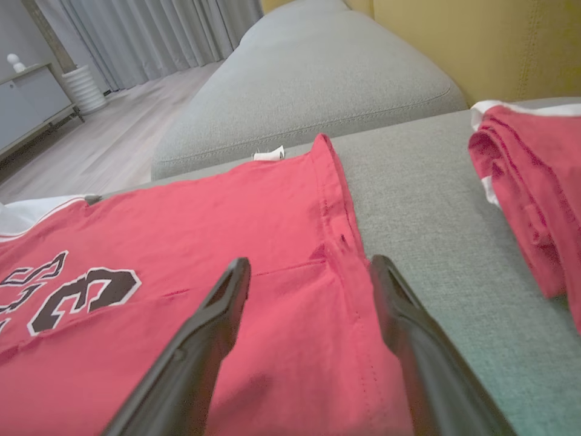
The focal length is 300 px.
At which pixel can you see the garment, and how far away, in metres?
(221,224), 0.223 metres

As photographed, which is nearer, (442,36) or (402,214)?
(402,214)

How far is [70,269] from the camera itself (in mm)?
224

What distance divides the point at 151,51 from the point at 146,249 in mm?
3827

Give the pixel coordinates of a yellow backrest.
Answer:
[523,42]

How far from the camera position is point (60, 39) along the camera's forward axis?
297.2 cm

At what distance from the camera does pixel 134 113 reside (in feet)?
7.95

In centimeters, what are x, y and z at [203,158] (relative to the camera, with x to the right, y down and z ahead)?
(-14.1, -9.6, 49.8)

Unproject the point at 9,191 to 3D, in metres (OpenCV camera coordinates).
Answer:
(-1.646, -0.158, 1.789)

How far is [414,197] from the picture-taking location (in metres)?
0.20

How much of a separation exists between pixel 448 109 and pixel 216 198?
0.38 m

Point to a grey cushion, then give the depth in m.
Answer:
[311, 79], 0.538 m

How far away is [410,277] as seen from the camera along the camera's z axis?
0.15 meters

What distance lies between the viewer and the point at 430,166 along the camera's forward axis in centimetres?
22.5

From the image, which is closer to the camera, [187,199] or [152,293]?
[152,293]

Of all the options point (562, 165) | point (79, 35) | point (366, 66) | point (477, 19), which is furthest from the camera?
point (79, 35)

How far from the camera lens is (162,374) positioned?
0.06m

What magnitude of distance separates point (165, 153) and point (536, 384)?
0.55 metres

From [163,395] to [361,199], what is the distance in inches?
6.94

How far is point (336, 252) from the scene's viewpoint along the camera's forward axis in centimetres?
15.6
